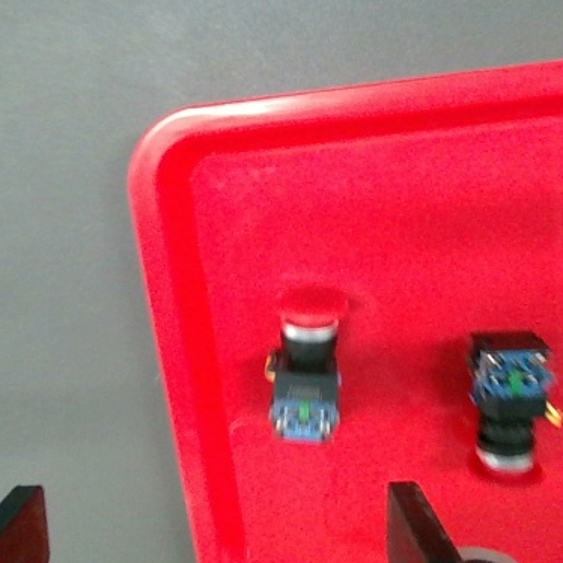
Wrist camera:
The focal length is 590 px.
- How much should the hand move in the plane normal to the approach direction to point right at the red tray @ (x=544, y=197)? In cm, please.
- right 15.0 centimetres, then up 10.2 centimetres
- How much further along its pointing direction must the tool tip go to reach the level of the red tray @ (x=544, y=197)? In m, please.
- around 0.127 metres
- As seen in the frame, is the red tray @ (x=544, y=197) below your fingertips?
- no
